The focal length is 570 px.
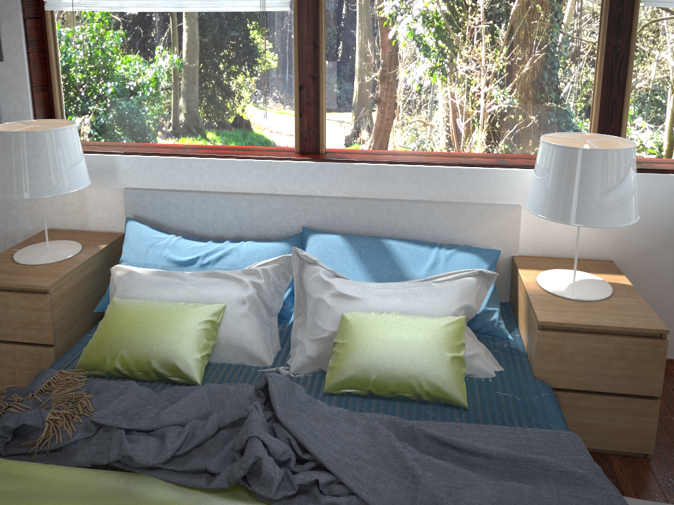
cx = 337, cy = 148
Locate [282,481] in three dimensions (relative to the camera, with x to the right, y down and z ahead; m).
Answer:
(-0.14, 0.82, 1.42)

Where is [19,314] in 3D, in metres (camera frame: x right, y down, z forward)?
(-1.28, 0.67, 2.31)

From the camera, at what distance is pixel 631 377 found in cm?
199

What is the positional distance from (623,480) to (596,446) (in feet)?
0.42

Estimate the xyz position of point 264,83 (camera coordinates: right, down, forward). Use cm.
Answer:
(-35, -31, 276)

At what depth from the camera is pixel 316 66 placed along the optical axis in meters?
2.70

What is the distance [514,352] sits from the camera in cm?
220

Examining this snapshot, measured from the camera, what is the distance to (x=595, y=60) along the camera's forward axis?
2.52 meters

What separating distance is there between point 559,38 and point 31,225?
2730 millimetres

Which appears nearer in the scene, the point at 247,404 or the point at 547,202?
the point at 247,404

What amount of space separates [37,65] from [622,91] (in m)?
2.76

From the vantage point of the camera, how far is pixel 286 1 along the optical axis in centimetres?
264

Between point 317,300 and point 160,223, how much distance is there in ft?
3.39

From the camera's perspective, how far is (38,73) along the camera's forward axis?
9.34ft

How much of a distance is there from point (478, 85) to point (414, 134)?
370 mm

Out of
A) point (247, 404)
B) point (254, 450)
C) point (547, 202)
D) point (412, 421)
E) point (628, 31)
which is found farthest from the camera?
point (628, 31)

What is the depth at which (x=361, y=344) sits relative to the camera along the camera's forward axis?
1.94 m

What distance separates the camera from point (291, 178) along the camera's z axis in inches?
106

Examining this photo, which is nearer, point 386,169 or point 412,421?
point 412,421

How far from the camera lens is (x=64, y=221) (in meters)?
2.92

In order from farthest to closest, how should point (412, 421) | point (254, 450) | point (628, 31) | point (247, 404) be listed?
point (628, 31) → point (247, 404) → point (412, 421) → point (254, 450)

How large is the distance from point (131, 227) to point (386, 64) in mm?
1401
